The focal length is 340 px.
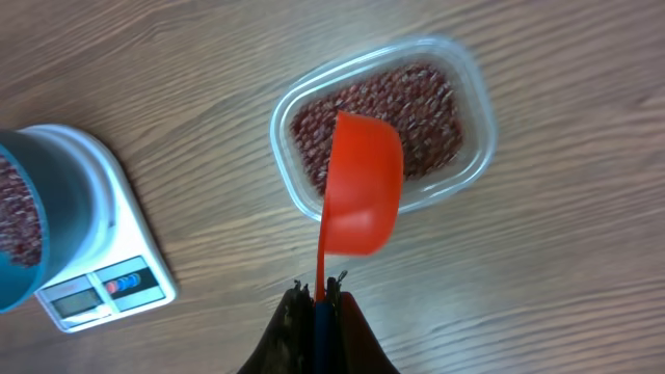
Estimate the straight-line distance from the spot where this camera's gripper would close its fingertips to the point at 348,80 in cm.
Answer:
20.1

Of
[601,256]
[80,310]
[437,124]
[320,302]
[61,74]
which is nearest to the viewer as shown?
[320,302]

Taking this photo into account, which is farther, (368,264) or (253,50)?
(368,264)

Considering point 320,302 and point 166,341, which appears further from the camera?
point 166,341

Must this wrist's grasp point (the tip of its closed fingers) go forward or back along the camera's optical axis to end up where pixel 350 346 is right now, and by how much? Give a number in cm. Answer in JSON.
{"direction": "back", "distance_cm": 3.2}

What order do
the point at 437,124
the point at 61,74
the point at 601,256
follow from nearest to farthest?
the point at 437,124 → the point at 601,256 → the point at 61,74

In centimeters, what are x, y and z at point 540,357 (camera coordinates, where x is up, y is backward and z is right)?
(-17.3, -33.4, 21.1)

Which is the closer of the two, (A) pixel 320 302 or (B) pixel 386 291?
(A) pixel 320 302

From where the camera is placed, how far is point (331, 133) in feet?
0.924

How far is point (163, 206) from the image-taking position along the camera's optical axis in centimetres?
35.7

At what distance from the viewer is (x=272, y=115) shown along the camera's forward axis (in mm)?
251

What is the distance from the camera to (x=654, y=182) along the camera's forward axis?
29.5 cm

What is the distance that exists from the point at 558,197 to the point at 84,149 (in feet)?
1.487

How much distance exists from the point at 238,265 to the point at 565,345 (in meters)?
0.339

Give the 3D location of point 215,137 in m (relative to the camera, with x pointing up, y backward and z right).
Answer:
(0.048, -0.337, -0.114)

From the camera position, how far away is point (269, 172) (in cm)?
33.6

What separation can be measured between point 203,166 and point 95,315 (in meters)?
0.214

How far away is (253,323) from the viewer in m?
0.368

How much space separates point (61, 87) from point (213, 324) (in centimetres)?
30.0

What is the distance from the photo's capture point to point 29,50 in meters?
0.347

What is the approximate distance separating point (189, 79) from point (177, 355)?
31.0 cm

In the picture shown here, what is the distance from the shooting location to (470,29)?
11.46 inches

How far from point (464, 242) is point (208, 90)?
29.0cm

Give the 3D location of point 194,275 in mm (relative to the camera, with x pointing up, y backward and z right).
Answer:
(-99, -367, -148)

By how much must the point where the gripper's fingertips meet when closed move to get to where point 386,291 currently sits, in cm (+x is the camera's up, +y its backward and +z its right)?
(-7.3, -24.8, 5.7)

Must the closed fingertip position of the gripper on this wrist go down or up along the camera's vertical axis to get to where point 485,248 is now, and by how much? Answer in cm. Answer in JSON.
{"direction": "down", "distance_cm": 2.6}

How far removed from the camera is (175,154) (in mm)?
345
